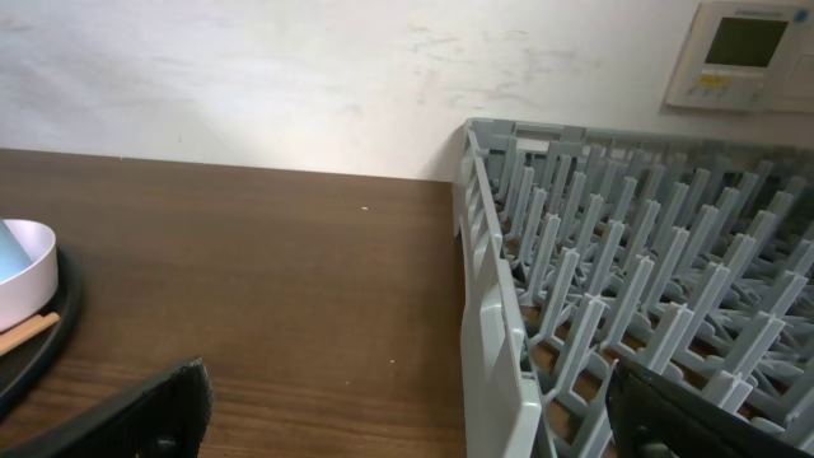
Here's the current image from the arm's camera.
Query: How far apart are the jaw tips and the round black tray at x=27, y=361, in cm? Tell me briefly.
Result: The round black tray is 33.7 centimetres away.
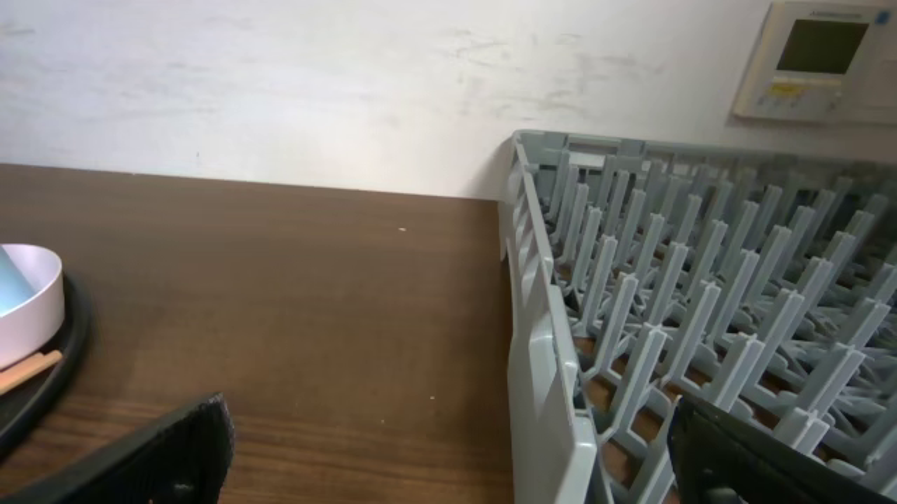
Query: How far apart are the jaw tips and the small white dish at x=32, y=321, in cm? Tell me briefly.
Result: The small white dish is 34.4 centimetres away.
